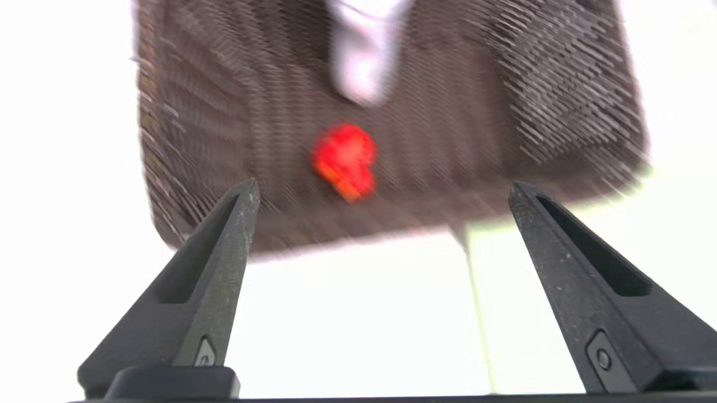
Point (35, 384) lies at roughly 28.4 centimetres from the camera.
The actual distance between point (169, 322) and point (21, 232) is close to 35.1 centimetres.
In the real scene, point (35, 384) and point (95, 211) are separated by 14.1 centimetres, point to point.
